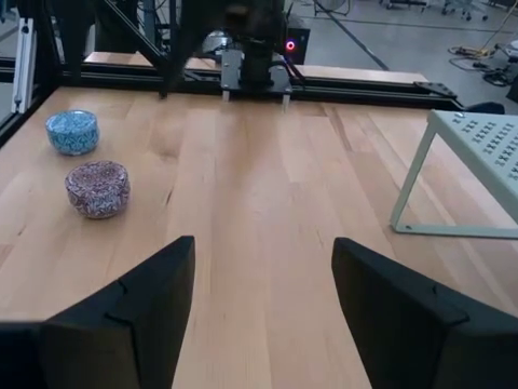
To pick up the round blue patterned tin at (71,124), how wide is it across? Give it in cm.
5.9 centimeters.

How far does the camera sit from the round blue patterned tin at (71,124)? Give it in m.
0.442 meters.

